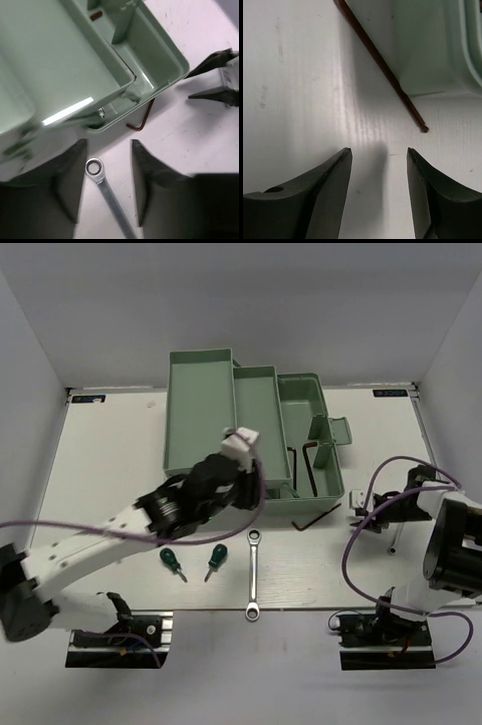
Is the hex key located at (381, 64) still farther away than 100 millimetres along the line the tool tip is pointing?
no
